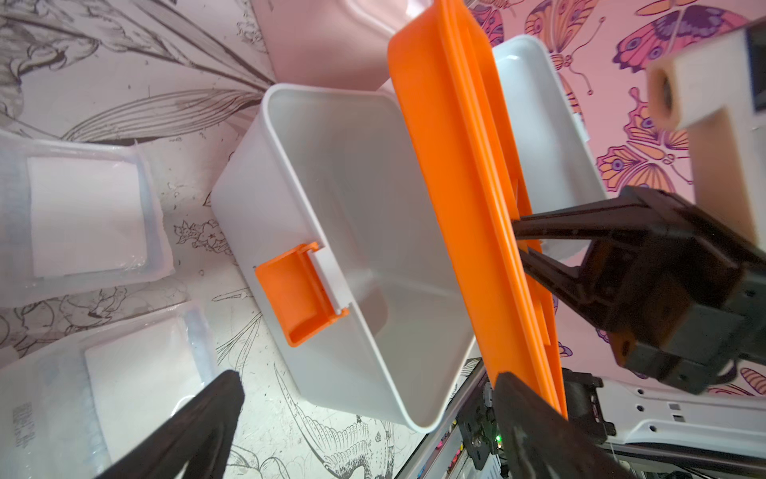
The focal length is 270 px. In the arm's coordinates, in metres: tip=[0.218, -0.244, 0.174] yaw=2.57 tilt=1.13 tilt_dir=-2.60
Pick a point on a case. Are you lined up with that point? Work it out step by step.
Case: at (248, 216)
Going straight down, the gripper lands at: (220, 386)
Error right in the image ≈ -0.025 m (as if seen from straight overhead; perspective puts the point's pixel right of the landing spot)
Error up in the image ≈ 0.100 m
Image right, in the arm's axes = (cos(yaw), sin(yaw)) = (cos(2.57), sin(2.57)) = (-0.841, 0.541)
Image up, in the arm's axes = (-sin(yaw), cos(yaw)) = (-0.541, -0.841)
Move = error right * image right + error up * image up = -0.025 * (-0.841, 0.541) + 0.100 * (-0.541, -0.841) = (-0.033, -0.098) m
Goal = tip + move = (0.218, -0.244) + (-0.033, -0.098) = (0.185, -0.342) m
Length of the move = sqrt((-0.033)^2 + (-0.098)^2) = 0.103 m
Lined up (within 0.02 m)? 0.103 >= 0.02, so no
